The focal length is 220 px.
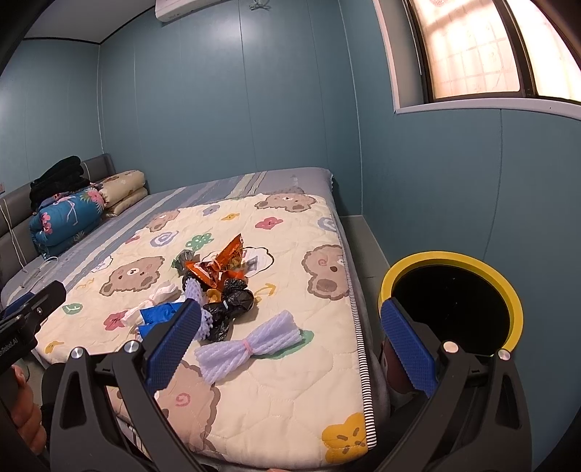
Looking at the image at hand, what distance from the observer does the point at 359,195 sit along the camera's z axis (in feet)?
6.048

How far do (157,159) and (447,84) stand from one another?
90.92 inches

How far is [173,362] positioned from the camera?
2.85 inches

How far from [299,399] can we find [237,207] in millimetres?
741

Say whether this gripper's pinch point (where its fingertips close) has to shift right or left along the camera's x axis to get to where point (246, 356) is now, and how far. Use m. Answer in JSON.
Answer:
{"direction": "left", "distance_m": 0.061}

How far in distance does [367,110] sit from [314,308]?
141.8 cm

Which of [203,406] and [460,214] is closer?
[203,406]

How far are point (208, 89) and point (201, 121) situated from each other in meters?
0.299

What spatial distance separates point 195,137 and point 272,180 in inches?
36.44

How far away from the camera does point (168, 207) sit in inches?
51.78

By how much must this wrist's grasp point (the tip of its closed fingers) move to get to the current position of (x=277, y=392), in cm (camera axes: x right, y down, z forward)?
(-1.7, 15.1, 8.9)

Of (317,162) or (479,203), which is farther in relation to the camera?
(317,162)

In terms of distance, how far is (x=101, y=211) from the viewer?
49.22 inches

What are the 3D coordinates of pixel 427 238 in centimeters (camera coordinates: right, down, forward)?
(50.9, 1.1, 72.5)

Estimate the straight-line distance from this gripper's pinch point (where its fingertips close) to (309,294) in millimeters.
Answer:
264

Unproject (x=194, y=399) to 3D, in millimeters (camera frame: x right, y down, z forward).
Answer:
(-123, 207, 205)

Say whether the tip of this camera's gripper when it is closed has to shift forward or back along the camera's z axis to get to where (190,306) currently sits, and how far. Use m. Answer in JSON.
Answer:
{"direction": "back", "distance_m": 0.032}

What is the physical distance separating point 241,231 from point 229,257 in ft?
0.730

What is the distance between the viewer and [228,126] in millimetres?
1672

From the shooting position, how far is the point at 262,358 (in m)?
0.271

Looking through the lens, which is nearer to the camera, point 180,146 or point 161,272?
point 161,272

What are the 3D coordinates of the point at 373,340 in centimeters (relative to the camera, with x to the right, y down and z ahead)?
(13.0, 16.5, 30.9)

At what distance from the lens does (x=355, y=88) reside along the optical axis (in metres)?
1.429

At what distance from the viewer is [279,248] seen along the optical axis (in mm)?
547

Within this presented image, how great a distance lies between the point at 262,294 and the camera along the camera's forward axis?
1.336 feet

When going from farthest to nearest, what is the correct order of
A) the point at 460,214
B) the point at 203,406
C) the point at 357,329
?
the point at 460,214
the point at 357,329
the point at 203,406

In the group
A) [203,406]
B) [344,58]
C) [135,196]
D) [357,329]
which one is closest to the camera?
[203,406]
